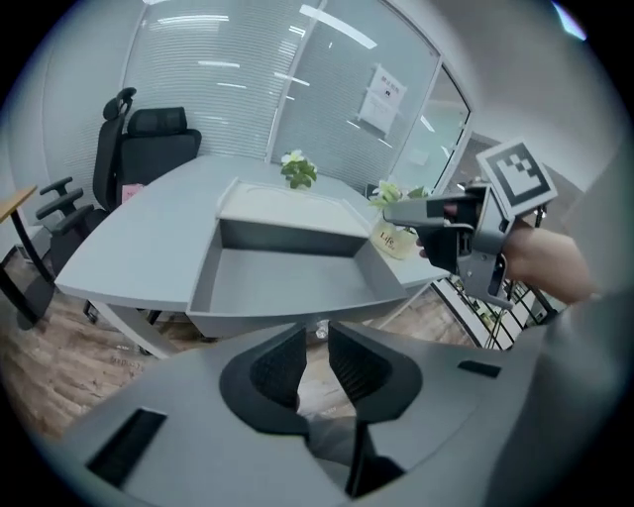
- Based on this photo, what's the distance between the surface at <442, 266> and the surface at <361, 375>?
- Approximately 19.3 centimeters
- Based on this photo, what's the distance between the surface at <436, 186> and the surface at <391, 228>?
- Approximately 210.3 centimeters
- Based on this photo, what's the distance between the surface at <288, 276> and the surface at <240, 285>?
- Approximately 6.6 centimeters
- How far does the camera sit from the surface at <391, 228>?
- Approximately 34.6 centimeters
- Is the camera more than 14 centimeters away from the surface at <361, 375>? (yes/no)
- No
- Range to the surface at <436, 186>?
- Approximately 161.9 centimeters
